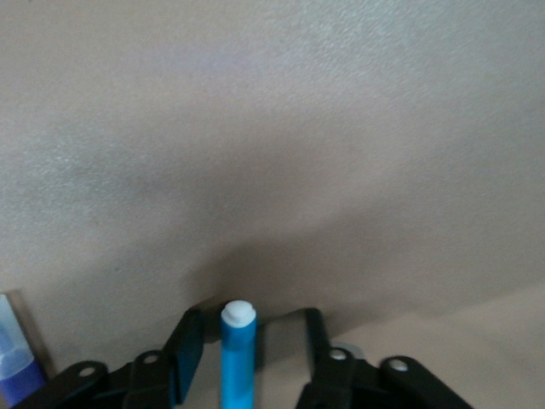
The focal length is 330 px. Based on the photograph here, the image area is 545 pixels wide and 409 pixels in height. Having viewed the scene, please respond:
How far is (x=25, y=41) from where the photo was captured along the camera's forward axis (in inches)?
4.80

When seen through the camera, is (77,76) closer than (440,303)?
Yes

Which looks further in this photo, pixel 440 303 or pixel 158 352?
pixel 440 303

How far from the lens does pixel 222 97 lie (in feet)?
0.421

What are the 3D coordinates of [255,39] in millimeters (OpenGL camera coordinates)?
(-7, 62, -122)

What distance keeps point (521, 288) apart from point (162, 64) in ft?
0.612

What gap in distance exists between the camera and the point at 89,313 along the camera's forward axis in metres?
0.157

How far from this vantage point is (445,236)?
0.479 ft

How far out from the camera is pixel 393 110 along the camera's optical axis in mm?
130

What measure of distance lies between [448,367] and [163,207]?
16.2 centimetres

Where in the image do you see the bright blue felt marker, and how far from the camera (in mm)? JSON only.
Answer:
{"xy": [238, 350], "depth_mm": 147}

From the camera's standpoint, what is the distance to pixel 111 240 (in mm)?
146

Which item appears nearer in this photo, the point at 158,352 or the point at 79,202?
the point at 158,352

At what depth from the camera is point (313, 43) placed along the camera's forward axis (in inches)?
4.83

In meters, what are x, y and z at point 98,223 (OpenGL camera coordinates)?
(-0.077, -0.008, -0.143)

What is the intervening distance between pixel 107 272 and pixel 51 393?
0.061 m

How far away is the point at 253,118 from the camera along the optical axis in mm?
131

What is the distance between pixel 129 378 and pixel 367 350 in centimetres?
11.1
